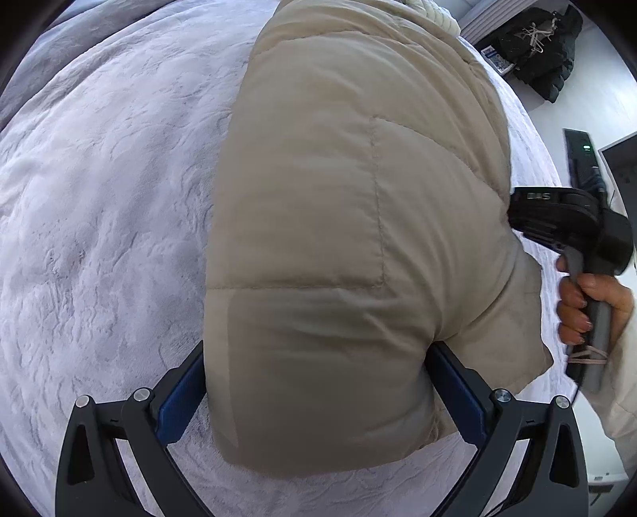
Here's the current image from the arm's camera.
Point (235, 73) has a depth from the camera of 33.0 cm.
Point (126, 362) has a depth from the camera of 21.2 cm.
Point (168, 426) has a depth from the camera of 5.9 cm.
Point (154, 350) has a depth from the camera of 22.9 cm.
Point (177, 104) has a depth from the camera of 29.2 cm.
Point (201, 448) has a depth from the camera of 21.2 cm.
